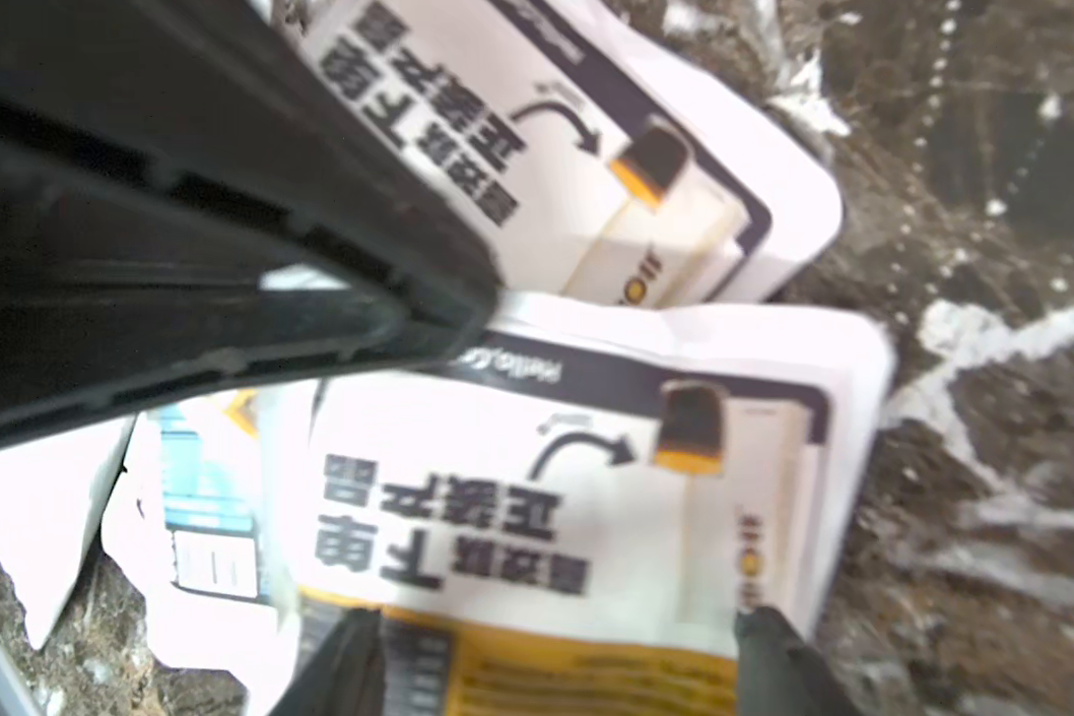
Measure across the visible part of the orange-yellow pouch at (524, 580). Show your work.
True size ~ 8.5 cm
Edges: (295, 580), (830, 580)
Apparent size = 830 - 295 = 535 px
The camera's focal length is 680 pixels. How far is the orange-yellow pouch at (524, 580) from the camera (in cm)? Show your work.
Depth = focal length * true size / apparent size = 680 * 8.5 / 535 = 10.8 cm
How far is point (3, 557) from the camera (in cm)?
23.8
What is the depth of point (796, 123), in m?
0.123
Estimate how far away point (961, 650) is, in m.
0.103
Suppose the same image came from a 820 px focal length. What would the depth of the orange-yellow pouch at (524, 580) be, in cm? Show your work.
Depth = focal length * true size / apparent size = 820 * 8.5 / 535 = 13.0 cm
